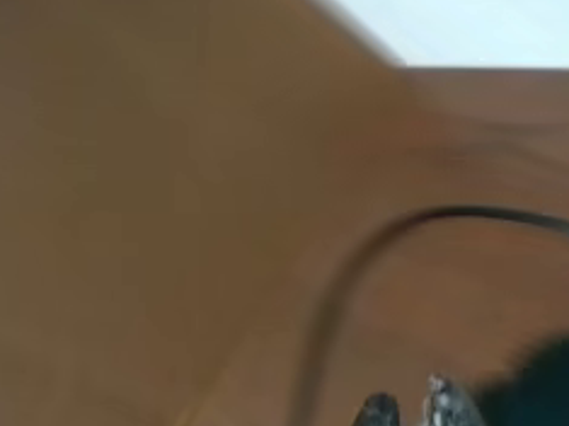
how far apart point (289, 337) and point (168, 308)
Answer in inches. 6.7 inches
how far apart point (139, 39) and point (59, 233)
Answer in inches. 10.2 inches
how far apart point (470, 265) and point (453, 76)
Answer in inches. 13.0 inches
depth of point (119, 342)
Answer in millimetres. 1074 millimetres
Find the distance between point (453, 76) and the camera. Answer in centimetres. 105.5 centimetres
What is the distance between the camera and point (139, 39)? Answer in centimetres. 101.5 centimetres
